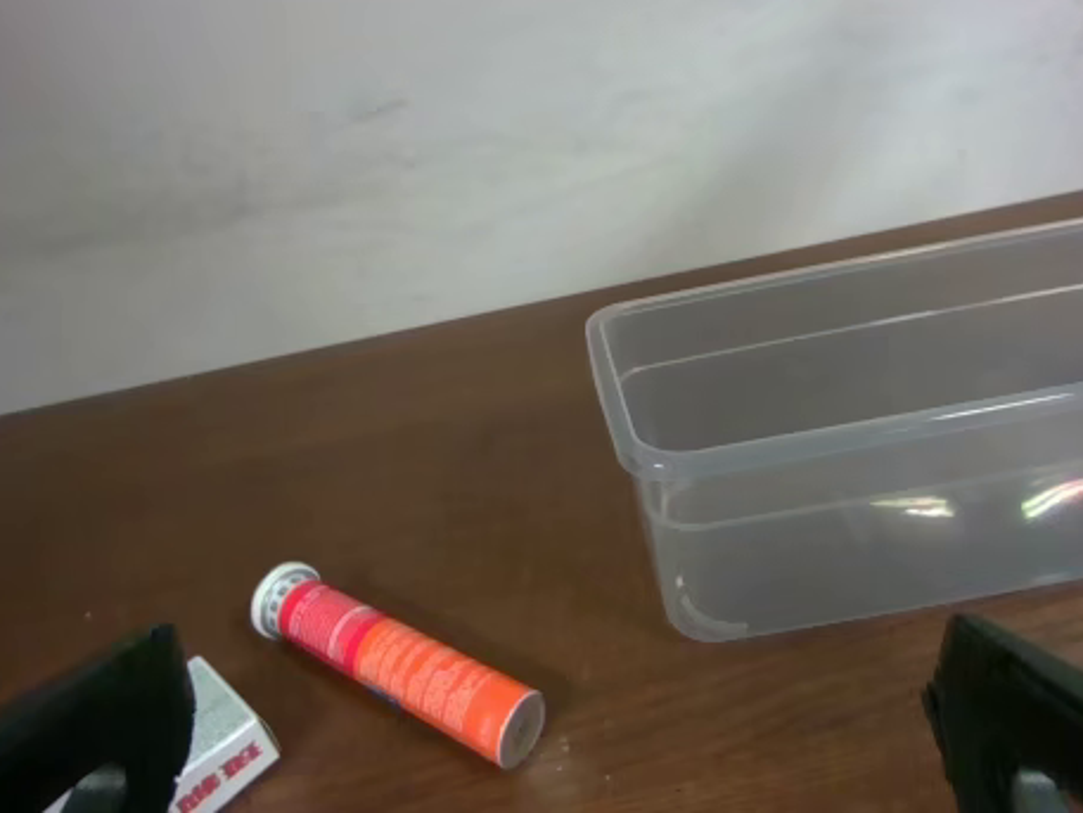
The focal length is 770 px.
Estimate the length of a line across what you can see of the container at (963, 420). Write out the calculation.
Actual size ≈ 14.8 cm
Opposite edges: (950, 245), (1011, 588)
Size in pixels = √((1011 - 950)² + (588 - 245)²) = 348 px
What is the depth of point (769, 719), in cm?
27.0
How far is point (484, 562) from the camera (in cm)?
36.6
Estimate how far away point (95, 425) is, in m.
0.565
